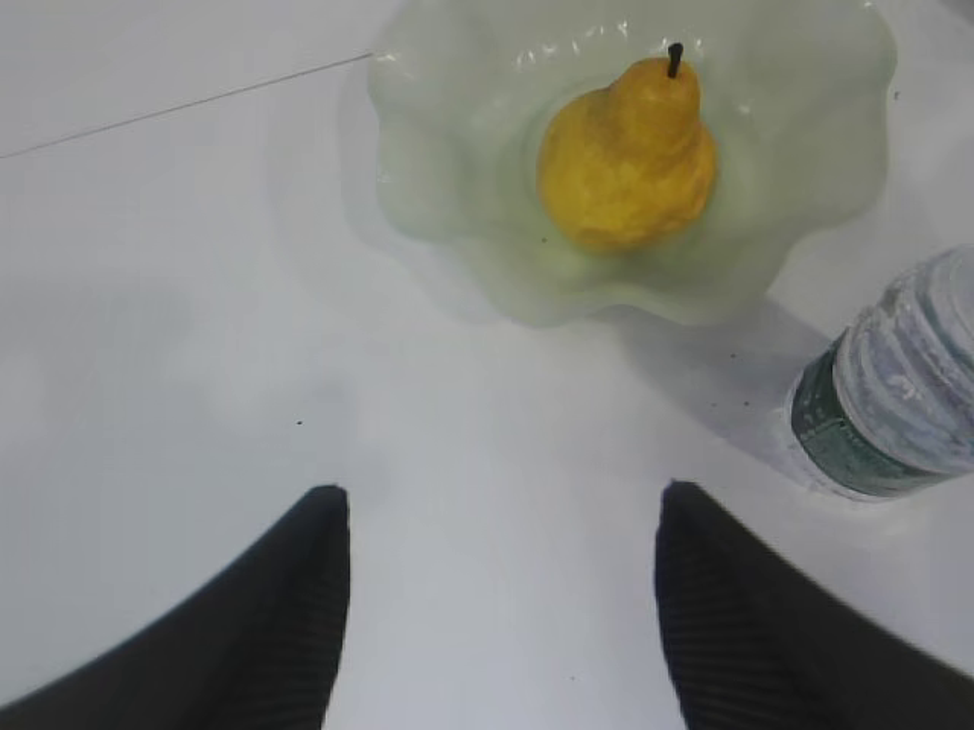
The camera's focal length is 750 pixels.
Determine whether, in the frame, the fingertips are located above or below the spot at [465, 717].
Above.

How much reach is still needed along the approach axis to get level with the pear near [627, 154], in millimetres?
193 mm.

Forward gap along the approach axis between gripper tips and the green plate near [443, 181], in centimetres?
24.5 cm.

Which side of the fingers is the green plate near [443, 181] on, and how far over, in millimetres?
24 mm left.

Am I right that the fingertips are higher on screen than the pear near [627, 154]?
No.

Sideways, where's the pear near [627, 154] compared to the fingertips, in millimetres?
50 mm right.

